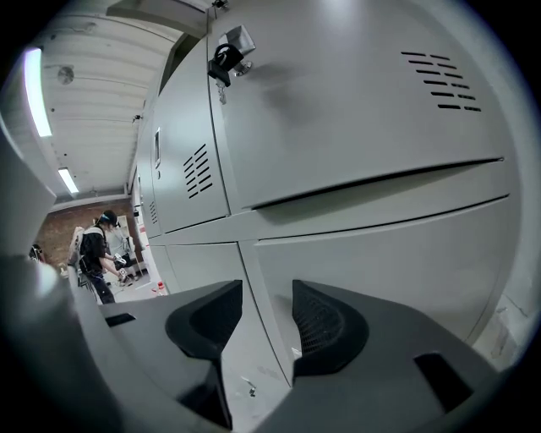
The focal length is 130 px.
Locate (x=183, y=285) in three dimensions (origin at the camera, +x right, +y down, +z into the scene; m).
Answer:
(-0.227, 0.181, 0.278)

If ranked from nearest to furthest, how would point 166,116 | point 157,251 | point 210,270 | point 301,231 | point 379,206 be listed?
point 379,206, point 301,231, point 210,270, point 166,116, point 157,251

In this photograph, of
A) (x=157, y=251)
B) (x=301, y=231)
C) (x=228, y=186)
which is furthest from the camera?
(x=157, y=251)

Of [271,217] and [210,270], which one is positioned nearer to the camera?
[271,217]

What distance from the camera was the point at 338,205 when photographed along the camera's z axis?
81 millimetres

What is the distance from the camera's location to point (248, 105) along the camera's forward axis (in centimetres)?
9.1

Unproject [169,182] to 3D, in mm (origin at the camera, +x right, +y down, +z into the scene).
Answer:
(-200, -71, 215)

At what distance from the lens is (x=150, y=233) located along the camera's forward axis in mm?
384

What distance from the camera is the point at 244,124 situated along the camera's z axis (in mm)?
96

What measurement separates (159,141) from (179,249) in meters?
0.272

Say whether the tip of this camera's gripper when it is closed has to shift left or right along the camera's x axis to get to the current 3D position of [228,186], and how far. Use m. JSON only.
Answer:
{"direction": "left", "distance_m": 0.036}

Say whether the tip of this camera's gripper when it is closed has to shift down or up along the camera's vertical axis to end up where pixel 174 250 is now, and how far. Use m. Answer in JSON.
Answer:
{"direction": "down", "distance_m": 0.025}

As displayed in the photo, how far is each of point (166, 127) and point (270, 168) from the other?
1.024ft

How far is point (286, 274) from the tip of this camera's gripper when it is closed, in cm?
2.3

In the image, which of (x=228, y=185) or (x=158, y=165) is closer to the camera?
(x=228, y=185)

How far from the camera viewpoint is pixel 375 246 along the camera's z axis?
72 mm

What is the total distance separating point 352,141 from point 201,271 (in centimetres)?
25.8

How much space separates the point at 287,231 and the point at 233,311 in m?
0.075

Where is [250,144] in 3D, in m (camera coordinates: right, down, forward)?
(-0.015, -0.060, 0.096)

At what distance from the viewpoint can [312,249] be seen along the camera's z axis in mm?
95

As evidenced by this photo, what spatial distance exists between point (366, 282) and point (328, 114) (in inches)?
4.81

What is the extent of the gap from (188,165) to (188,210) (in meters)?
0.070

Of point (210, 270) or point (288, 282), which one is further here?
point (210, 270)

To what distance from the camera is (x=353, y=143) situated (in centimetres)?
6.4

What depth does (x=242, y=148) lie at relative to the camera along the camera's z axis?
3.96 inches

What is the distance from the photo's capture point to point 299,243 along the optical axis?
0.327 feet

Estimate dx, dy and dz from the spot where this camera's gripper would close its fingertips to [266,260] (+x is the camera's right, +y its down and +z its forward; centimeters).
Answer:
(0.5, -1.1, 1.2)
